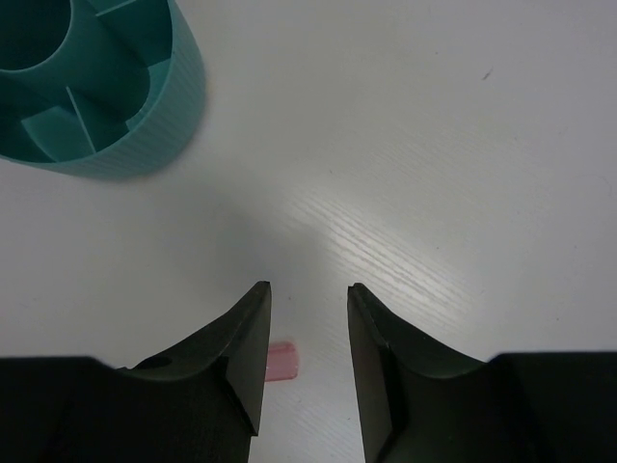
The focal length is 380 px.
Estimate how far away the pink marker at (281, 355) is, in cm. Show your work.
True size ≈ 3.0 cm
Edges: (281, 341), (281, 380)
Apparent size = 380 − 341 = 39 px
Distance = focal length × true size ÷ apparent size = 380 × 3.0 ÷ 39 = 29.2 cm
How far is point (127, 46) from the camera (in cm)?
24.9
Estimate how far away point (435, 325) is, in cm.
31.0
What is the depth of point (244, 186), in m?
0.308
